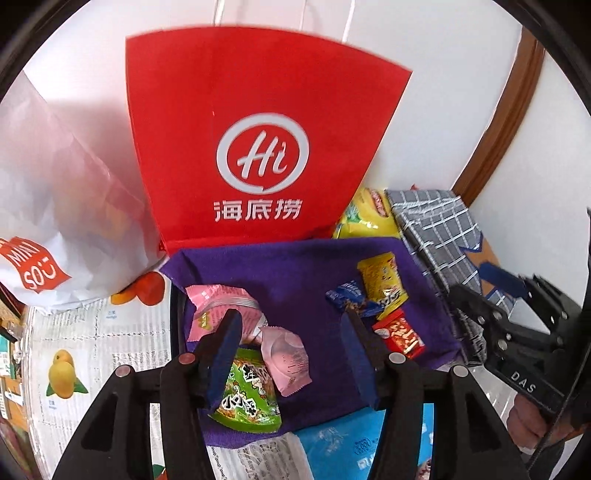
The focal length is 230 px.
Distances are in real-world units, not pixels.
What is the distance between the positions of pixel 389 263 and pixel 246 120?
224mm

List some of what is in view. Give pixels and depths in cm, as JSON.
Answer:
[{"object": "pale pink packet", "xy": [286, 360], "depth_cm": 19.9}]

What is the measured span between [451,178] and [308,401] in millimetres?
615

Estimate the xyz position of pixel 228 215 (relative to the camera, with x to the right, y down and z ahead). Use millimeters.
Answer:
(-69, -44, 234)

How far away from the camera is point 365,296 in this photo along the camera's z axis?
0.27 metres

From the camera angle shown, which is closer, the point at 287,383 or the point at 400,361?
the point at 400,361

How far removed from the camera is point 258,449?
0.523 ft

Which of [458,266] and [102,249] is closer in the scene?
[102,249]

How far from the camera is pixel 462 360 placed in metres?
0.25

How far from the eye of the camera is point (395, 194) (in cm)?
37.5

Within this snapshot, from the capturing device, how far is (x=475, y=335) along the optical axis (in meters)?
0.24

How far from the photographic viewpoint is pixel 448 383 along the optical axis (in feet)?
0.19

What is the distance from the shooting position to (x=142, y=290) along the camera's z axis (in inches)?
9.50

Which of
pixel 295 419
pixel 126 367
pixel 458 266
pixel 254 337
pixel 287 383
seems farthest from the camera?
pixel 458 266

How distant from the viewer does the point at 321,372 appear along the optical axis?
0.22m

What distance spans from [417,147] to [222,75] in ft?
1.32

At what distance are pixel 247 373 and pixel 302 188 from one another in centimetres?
18.4

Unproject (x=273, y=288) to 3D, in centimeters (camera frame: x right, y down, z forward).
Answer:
(-2.3, 3.9, 27.8)
